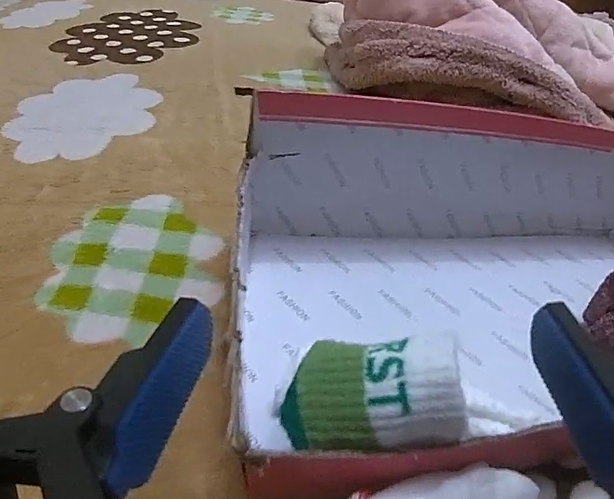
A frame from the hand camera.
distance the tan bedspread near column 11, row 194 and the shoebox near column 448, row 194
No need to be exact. 12 in
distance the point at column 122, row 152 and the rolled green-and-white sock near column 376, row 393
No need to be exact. 11 in
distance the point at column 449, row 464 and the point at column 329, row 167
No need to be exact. 7 in
